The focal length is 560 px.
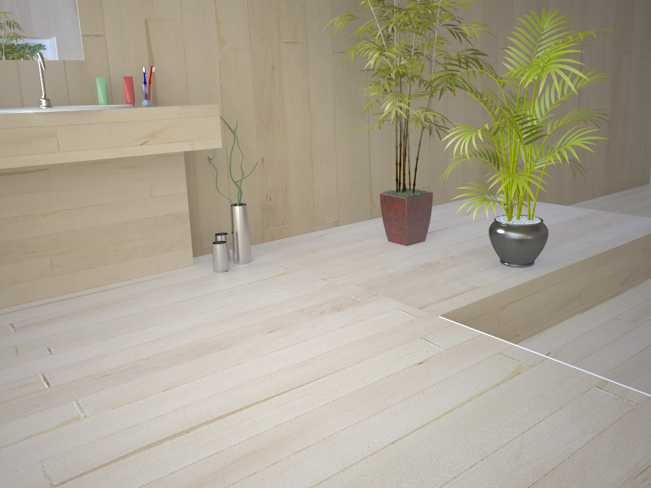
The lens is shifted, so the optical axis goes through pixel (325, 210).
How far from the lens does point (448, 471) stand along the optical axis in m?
1.20

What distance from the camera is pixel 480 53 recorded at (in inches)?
113

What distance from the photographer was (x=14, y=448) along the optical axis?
1343 mm

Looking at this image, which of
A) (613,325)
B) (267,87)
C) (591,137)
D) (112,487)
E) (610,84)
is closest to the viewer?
(112,487)

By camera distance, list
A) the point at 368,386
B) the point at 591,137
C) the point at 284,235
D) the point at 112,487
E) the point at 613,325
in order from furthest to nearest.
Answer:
the point at 284,235 > the point at 613,325 > the point at 591,137 > the point at 368,386 > the point at 112,487

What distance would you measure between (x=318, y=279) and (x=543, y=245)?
3.32ft

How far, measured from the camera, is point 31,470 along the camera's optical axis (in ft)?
4.13

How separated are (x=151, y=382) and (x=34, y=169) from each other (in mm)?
1138

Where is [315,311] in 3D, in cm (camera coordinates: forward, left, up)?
(212, 4, -38)

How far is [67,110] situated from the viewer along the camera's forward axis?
1.93 m

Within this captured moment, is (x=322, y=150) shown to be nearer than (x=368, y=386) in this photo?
No

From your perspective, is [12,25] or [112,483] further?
[12,25]

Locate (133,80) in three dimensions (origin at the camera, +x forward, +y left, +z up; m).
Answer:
(2.59, 0.88, 0.60)

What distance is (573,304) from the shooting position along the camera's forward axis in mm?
2624

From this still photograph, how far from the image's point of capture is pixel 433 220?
353 centimetres

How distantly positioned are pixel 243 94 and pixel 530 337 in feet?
5.97

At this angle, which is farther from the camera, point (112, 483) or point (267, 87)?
point (267, 87)

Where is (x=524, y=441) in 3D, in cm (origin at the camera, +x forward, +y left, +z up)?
(130, -46, -53)

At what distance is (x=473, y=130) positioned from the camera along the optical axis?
411 cm

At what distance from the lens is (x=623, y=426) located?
1337mm

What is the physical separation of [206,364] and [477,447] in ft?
2.77

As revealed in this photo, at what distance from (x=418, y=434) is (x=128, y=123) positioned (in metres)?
1.48

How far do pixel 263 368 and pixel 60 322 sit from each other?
907 mm
